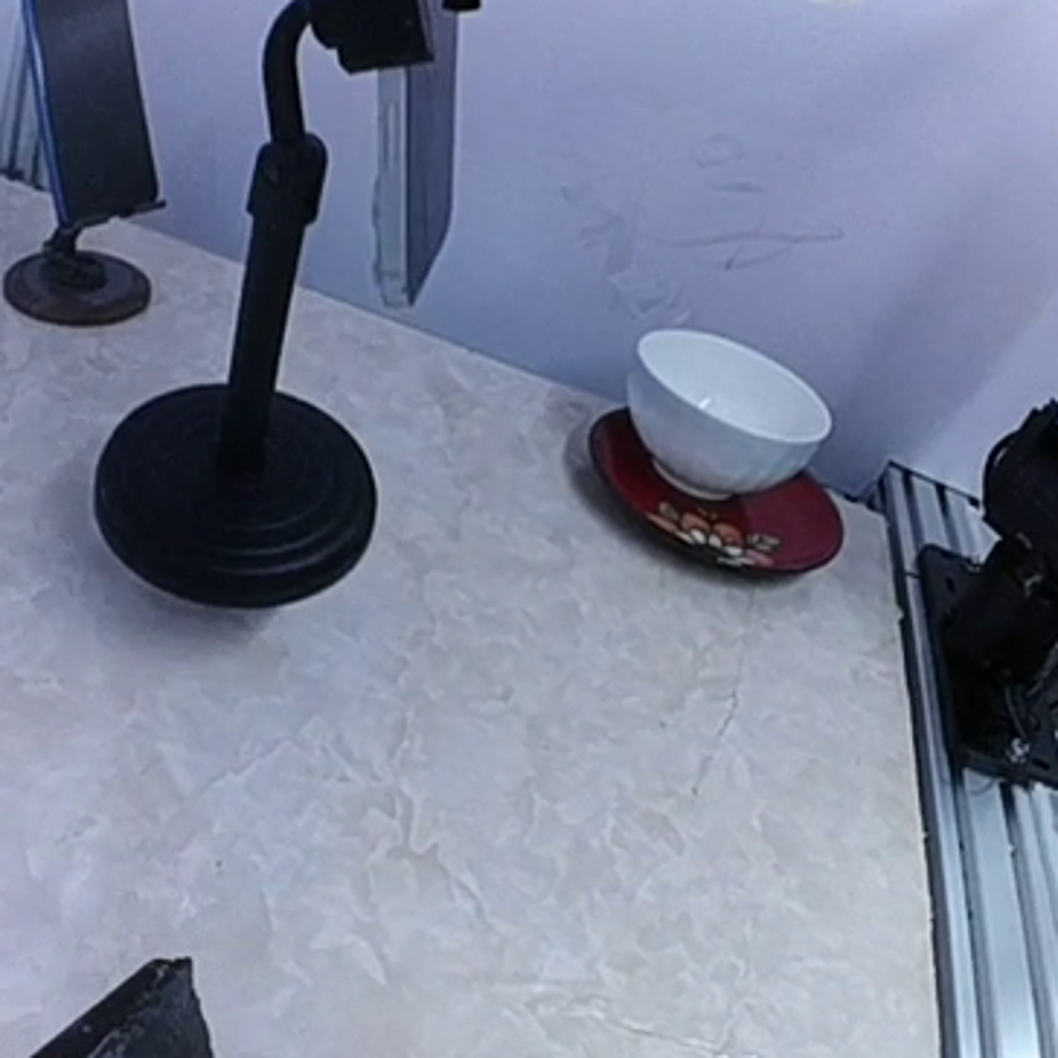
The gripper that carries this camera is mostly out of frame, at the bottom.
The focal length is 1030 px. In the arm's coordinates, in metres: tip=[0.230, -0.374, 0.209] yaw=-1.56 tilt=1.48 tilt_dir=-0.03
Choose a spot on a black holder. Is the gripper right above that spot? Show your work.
Black holder: pixel (236, 495)
Spot straight below the gripper: below the image
Error right in the image ≈ -0.107 m
Error up in the image ≈ 0.256 m
Image right, in the arm's axes = (cos(yaw), sin(yaw)) = (cos(-1.56), sin(-1.56)) = (0.011, -1.000)
Image up, in the arm's axes = (-sin(yaw), cos(yaw)) = (1.000, 0.011)
Move = error right × image right + error up × image up = -0.107 × (0.011, -1.000) + 0.256 × (1.000, 0.011) = (0.255, 0.110) m
Goal = tip + move = (0.230, -0.374) + (0.255, 0.110) = (0.485, -0.264) m
Length of the move = √(0.255² + 0.110²) = 0.278 m
Lined up (within 0.02 m)? 0.278 ≥ 0.02, so no
